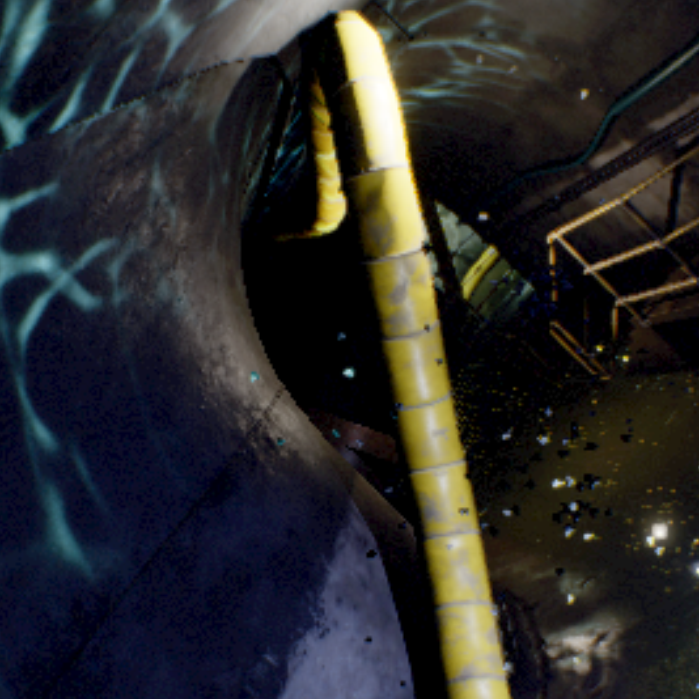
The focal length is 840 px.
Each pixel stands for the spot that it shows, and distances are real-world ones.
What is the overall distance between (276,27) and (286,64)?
910 millimetres

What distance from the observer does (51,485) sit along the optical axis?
4000mm

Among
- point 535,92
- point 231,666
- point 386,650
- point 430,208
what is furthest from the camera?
point 430,208

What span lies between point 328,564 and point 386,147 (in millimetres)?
2603

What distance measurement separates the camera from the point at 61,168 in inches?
150

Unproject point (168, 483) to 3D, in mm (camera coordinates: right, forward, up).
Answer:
(-1050, 4722, -779)

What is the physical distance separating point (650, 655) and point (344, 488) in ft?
7.93

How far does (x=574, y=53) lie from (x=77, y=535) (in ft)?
22.0

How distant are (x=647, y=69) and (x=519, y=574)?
477 centimetres

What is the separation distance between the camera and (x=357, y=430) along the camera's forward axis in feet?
30.4

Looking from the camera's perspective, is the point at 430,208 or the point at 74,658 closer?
the point at 74,658

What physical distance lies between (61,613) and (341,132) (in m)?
3.12

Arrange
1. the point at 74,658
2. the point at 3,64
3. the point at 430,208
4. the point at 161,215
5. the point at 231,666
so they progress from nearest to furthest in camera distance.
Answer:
the point at 3,64, the point at 74,658, the point at 231,666, the point at 161,215, the point at 430,208

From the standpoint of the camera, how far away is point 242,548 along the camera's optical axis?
4915 mm

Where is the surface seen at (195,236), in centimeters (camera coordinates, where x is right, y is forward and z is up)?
(-99, 536, 69)

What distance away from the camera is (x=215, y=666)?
4.37 metres

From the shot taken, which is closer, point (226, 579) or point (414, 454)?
point (226, 579)

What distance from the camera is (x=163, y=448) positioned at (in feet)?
15.6

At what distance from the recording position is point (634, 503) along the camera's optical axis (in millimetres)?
7955

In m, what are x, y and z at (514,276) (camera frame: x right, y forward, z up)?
(4.12, 21.79, 1.77)

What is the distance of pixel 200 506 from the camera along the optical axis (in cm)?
484

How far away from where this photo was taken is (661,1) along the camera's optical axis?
289 inches

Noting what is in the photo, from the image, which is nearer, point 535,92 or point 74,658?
point 74,658
